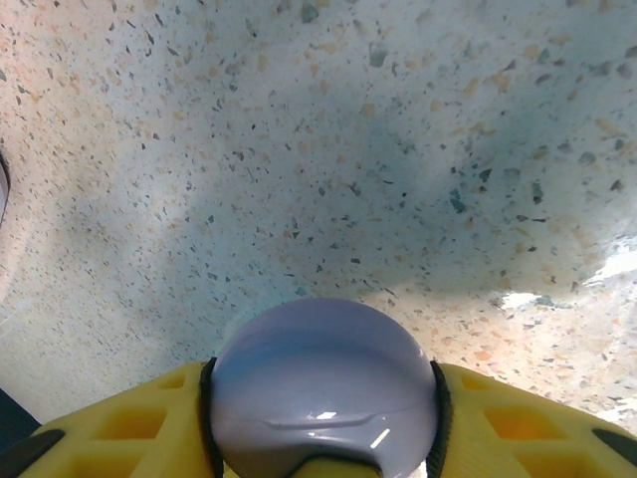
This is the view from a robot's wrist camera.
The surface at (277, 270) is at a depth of 131 millimeters.
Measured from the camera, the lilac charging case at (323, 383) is 69 millimeters away.
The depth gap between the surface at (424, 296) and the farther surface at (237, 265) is 31 millimeters.
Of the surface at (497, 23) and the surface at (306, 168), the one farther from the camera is the surface at (306, 168).
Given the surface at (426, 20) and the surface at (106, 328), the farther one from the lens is the surface at (106, 328).
